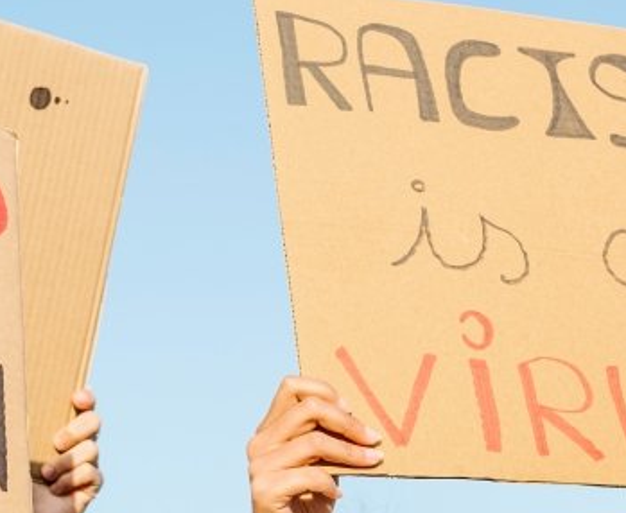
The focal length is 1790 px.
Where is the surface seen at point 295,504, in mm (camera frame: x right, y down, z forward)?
(-26, 367, 2631)

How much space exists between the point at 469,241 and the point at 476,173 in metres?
0.14

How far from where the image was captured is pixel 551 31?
3.06 metres

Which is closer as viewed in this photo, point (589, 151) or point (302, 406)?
point (302, 406)

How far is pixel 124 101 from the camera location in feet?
10.1

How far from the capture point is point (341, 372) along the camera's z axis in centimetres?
253

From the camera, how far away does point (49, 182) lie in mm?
2982

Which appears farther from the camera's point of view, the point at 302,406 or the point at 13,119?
the point at 13,119

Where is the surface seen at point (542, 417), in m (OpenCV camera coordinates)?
(0.33, 0.23, 2.61)

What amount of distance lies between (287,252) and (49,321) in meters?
0.54

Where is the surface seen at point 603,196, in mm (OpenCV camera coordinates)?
(468, -97, 2896)

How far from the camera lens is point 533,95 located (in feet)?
9.71

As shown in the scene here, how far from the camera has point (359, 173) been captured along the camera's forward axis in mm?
2714

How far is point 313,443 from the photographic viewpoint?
2.49m

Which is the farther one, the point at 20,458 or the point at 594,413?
the point at 594,413

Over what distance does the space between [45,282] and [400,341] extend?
0.68m

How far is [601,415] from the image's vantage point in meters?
2.66

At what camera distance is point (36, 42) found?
3015 millimetres

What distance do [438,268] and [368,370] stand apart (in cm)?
23

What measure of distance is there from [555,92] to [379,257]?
529mm

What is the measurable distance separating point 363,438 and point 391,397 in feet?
0.32
